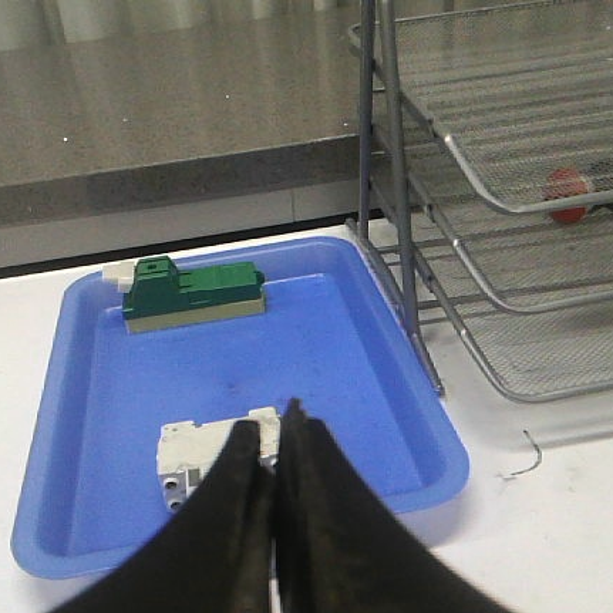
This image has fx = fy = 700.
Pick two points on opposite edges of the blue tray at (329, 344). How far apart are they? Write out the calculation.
Physical size ≈ 25.8 cm
Edges: (34, 434), (416, 360)
Size in pixels = √((416 - 34)² + (434 - 360)²) = 389 px
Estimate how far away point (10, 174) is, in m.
0.680
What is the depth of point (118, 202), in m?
0.684
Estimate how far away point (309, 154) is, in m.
0.682
